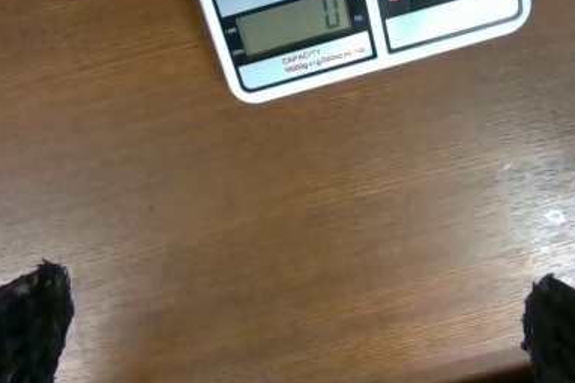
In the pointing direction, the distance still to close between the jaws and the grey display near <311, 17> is 15.8 cm.
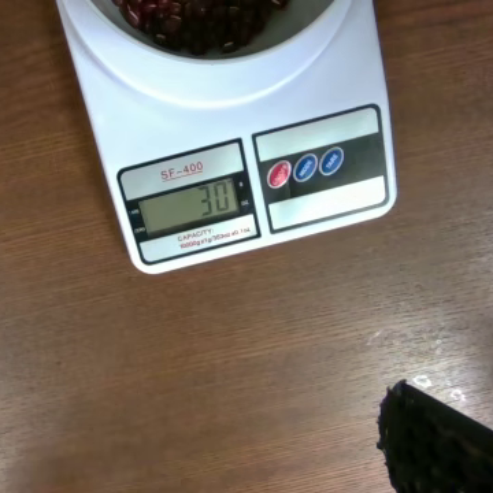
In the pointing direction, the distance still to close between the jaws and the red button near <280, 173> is 16.2 cm.
